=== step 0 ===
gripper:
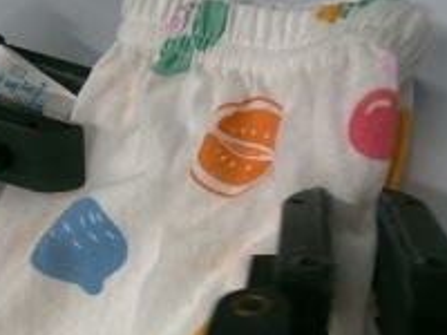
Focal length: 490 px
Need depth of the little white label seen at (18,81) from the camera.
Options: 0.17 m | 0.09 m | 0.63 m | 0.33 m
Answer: 0.17 m
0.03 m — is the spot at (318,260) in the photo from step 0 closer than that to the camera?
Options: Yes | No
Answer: No
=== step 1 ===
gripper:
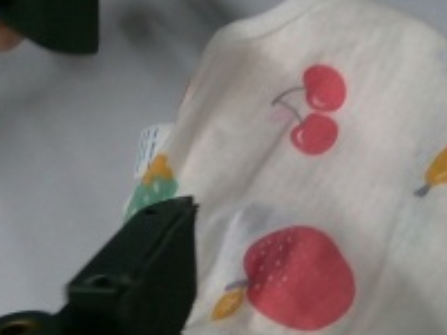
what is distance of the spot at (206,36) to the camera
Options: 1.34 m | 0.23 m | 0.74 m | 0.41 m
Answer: 0.23 m
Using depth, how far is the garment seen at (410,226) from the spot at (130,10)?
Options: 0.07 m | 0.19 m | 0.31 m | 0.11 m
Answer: 0.19 m
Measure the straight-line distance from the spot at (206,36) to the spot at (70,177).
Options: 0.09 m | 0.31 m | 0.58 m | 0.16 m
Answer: 0.09 m
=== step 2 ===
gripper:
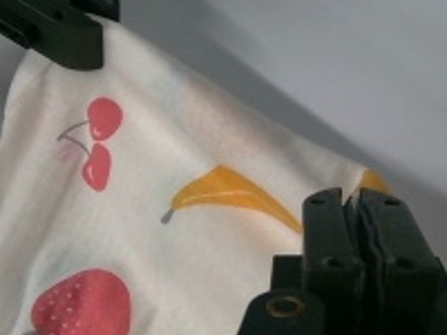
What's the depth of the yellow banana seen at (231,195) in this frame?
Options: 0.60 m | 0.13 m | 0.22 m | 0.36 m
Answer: 0.13 m
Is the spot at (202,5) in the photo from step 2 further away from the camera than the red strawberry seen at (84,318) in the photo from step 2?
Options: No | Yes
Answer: Yes
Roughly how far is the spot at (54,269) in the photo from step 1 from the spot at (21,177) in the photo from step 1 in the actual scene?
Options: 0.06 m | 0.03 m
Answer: 0.06 m
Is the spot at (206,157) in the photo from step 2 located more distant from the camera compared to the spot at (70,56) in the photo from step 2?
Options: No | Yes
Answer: No
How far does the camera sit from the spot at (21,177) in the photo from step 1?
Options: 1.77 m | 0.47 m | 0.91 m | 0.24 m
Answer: 0.24 m
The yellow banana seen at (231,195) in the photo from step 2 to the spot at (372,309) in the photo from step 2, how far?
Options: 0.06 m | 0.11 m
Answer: 0.06 m
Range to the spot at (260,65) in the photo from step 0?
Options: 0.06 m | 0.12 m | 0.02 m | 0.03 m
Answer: 0.12 m
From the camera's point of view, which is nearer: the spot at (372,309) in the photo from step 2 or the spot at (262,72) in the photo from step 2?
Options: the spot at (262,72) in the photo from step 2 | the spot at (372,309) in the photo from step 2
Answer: the spot at (372,309) in the photo from step 2
